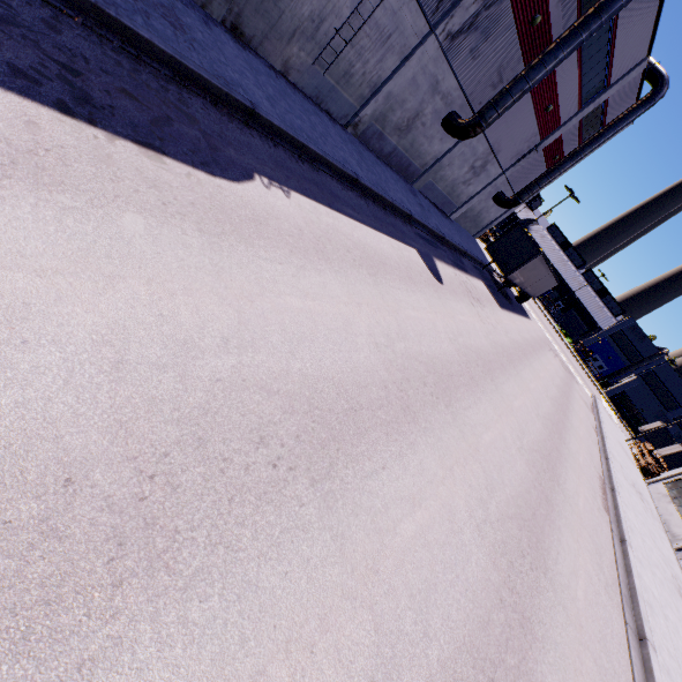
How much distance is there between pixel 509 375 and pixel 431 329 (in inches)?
255

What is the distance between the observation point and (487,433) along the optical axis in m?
9.52

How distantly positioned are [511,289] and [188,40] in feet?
128

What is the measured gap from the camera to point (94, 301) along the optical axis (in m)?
3.48

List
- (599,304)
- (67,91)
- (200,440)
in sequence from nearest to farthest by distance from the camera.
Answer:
1. (200,440)
2. (67,91)
3. (599,304)

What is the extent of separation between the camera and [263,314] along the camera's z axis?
17.4 feet

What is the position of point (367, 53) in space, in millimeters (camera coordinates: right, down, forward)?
(1045, -11212, 14233)

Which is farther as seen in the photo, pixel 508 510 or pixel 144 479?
pixel 508 510

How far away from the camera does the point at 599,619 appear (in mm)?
8329

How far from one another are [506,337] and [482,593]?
16.3 meters

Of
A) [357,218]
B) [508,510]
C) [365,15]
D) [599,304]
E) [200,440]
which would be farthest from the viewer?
[599,304]

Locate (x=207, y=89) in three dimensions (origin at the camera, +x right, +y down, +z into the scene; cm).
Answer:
(-293, -551, 801)

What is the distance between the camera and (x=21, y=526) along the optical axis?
2324 millimetres

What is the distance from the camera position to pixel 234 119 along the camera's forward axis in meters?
8.44

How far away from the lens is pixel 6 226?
3252 mm

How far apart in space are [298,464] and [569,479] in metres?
12.9

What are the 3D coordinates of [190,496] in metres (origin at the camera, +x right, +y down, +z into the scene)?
(-1.28, 1.33, 3.18)

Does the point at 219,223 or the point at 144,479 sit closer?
the point at 144,479

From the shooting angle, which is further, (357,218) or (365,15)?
(365,15)

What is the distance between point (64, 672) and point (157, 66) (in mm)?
8714

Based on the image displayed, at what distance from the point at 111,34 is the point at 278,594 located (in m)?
8.75

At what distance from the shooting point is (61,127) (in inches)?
172

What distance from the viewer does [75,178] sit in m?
4.11
